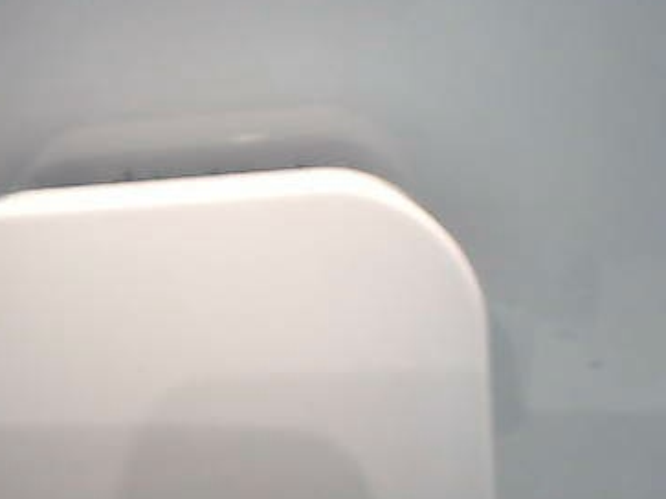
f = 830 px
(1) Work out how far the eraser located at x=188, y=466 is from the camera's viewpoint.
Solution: Somewhere near 3.1 inches.
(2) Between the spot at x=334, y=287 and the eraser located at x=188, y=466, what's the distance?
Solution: Best guess: 0.9 inches.
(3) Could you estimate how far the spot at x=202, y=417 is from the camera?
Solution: Roughly 3.1 inches from the viewpoint.
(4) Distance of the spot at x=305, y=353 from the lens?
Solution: About 3.0 inches.
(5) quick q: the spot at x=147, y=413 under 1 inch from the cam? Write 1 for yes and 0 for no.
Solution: 0
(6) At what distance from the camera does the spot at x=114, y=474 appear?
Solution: It's roughly 3.1 inches from the lens.
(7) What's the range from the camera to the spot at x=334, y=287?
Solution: That's 3.0 inches.
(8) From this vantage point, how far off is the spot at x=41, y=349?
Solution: Looks like 2.9 inches.
